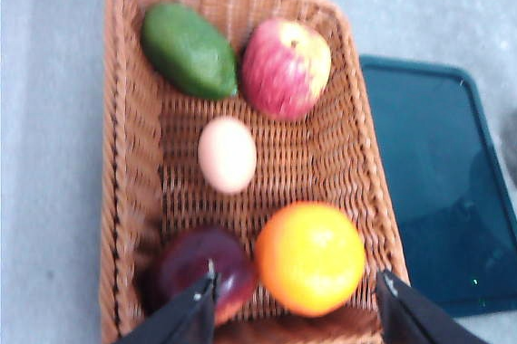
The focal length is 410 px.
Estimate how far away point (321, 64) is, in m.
0.322
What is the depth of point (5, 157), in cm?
29.4
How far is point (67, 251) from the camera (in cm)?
28.6
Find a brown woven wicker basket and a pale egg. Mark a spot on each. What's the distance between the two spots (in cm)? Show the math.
Brown woven wicker basket: pixel (357, 176), depth ≈ 32.9 cm
Pale egg: pixel (227, 153), depth ≈ 29.8 cm
Difference across the image ≈ 10.0 cm
Depth difference = 32.9 - 29.8 = 3.1 cm
Distance = √(difference across the image² + depth difference²) = √(10.0² + 3.1²) = 10.5 cm
